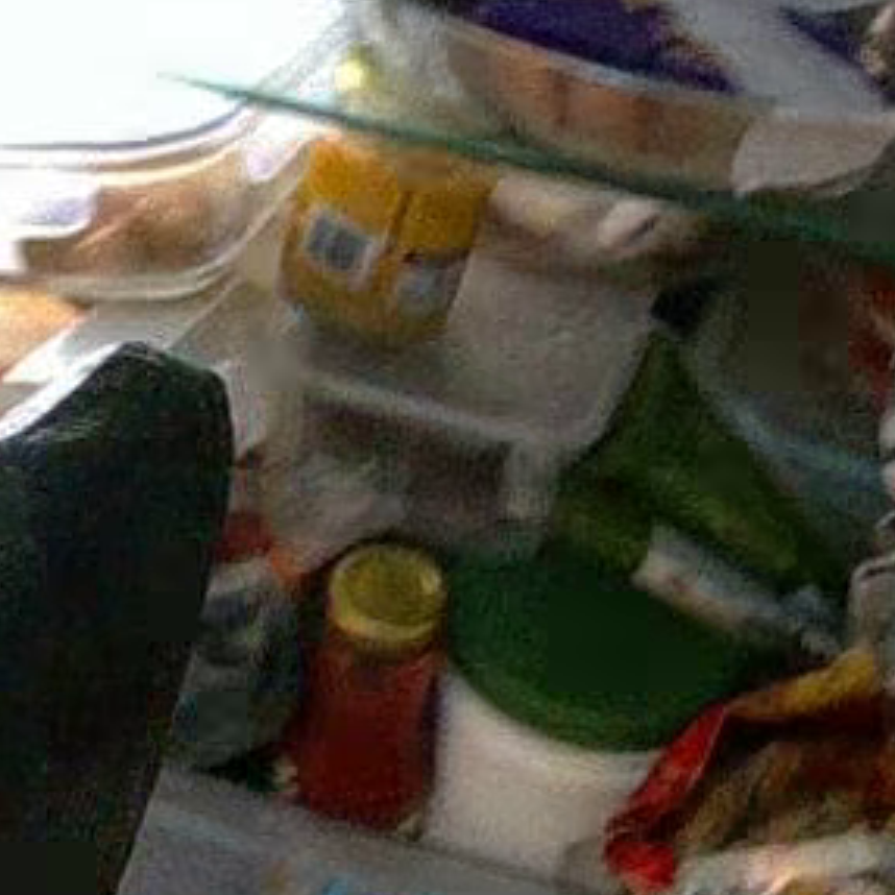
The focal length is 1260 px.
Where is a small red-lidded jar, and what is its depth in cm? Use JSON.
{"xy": [364, 683], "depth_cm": 39.6}
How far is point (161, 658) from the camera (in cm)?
8.6
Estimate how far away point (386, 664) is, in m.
0.39
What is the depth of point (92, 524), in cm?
7.3
